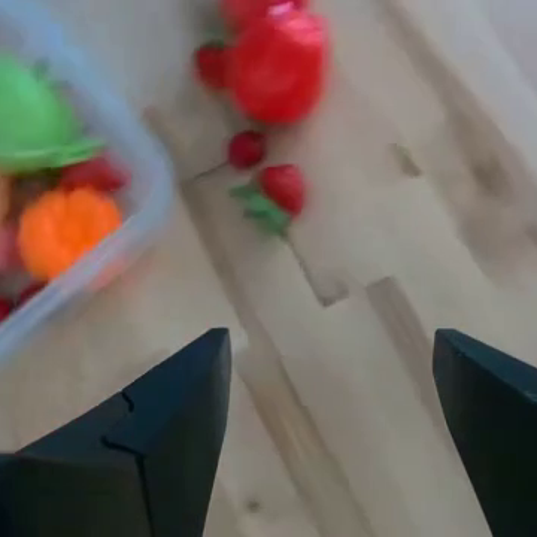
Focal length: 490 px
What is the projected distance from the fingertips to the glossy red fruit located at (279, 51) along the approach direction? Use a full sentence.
Projected onto the approach axis, the distance from the fingertips to the glossy red fruit located at (279, 51) comes to 16.9 centimeters.

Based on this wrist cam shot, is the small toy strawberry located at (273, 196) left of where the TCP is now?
Yes.

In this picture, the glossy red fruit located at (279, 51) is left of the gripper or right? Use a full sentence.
For alignment with the glossy red fruit located at (279, 51), the direction of travel is left.

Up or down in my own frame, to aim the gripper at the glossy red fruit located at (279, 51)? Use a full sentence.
For pointing at the glossy red fruit located at (279, 51), the required vertical shift in the end effector's frame is up.

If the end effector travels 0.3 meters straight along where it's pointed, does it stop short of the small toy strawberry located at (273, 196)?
No.

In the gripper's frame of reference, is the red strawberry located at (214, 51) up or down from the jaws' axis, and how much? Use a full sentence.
The up/down offset of the red strawberry located at (214, 51) from the tool axis, in gripper coordinates, is 7.4 centimeters up.

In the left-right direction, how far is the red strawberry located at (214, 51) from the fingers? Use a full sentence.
The left/right displacement of the red strawberry located at (214, 51) relative to the tool tip is 6.0 centimeters to the left.

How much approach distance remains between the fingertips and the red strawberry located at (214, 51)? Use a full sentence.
Depth-wise, along the approach, the red strawberry located at (214, 51) lies in front of the fingers by 21.0 centimeters.

